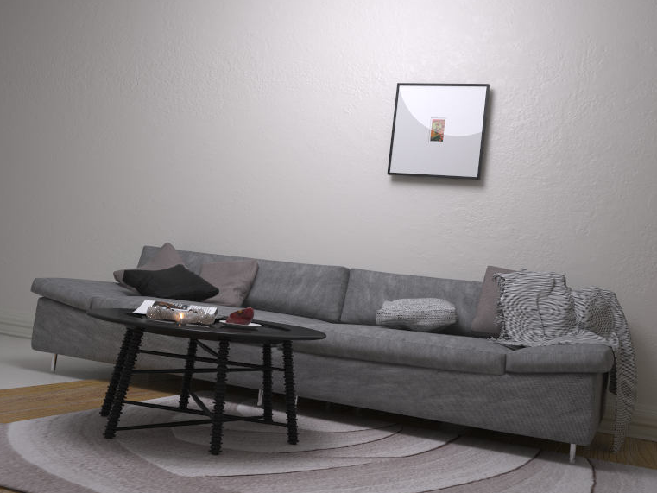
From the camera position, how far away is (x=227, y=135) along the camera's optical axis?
524 cm

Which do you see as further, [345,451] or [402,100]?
[402,100]

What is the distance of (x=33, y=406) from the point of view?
3259 mm

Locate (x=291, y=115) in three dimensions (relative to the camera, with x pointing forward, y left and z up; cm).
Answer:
(506, 25, 87)

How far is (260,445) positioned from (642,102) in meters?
2.84

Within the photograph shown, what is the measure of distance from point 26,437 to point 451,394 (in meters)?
1.70

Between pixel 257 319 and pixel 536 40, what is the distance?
2337 mm

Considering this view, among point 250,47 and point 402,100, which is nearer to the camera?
point 402,100

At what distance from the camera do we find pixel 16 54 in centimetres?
605

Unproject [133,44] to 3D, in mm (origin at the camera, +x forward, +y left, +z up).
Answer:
(5617, 1425, 1477)

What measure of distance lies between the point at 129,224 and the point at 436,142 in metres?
2.30

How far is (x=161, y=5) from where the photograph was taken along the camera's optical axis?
219 inches

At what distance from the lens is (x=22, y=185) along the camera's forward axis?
5.91 m

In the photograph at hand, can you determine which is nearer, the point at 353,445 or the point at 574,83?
the point at 353,445

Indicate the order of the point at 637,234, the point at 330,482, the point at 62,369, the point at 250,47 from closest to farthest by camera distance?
the point at 330,482, the point at 637,234, the point at 62,369, the point at 250,47

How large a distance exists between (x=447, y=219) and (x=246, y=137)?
59.7 inches

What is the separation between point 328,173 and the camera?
16.1ft

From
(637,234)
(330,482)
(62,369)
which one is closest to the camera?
(330,482)

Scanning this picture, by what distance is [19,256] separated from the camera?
586 cm

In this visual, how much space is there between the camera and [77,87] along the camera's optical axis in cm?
579

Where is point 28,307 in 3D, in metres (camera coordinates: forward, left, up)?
(5.78, 2.23, -0.45)

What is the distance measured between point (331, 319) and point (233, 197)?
1252mm

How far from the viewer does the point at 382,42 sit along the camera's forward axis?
191 inches
